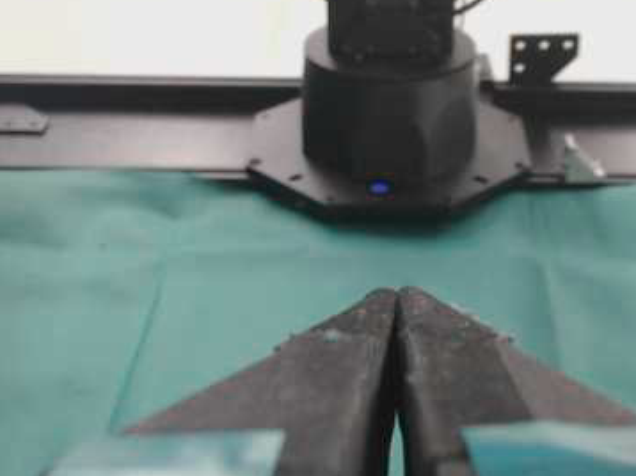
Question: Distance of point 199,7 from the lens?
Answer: Approx. 130.1 in

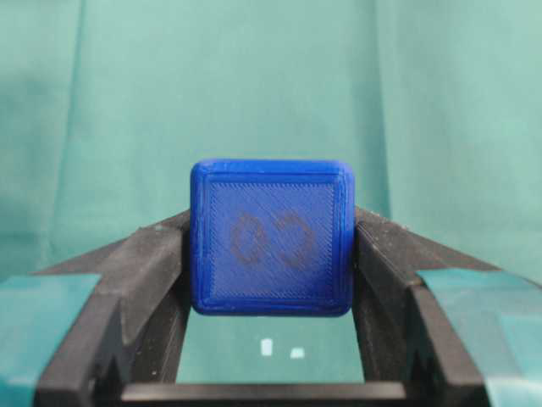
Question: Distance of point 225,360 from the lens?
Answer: Approx. 13.8 in

